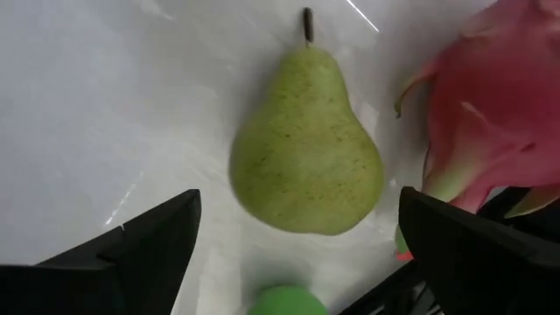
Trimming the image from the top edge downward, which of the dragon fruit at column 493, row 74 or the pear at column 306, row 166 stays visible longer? the pear
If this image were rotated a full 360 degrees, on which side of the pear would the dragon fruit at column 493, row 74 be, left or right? right
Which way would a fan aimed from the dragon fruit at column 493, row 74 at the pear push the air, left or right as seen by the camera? left
